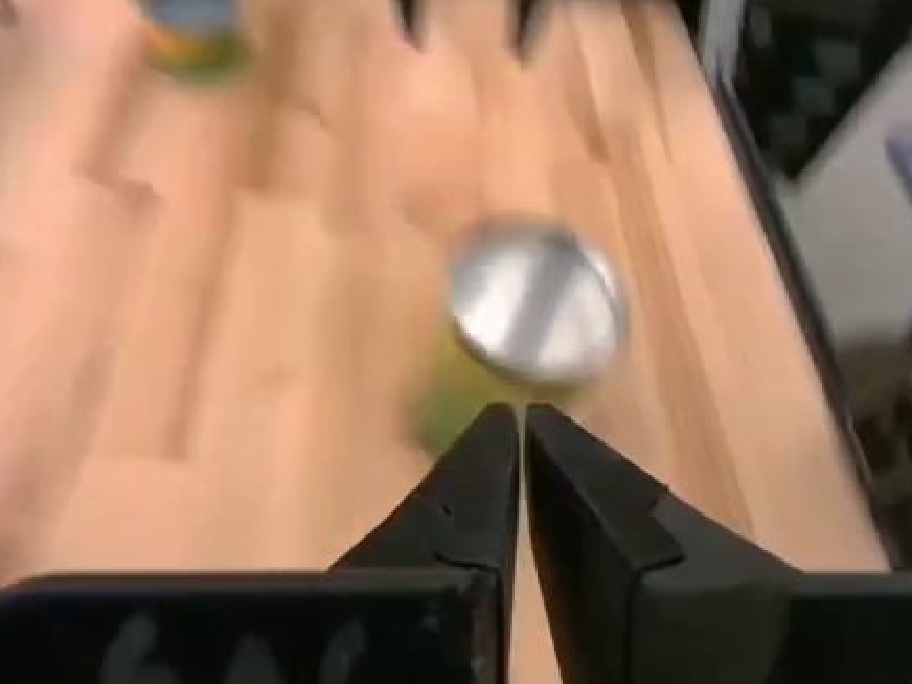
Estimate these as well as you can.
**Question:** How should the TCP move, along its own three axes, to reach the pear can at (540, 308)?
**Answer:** right 0.7 in, then down 0.9 in, then forward 5.0 in

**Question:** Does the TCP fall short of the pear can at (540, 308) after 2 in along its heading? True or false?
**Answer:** true

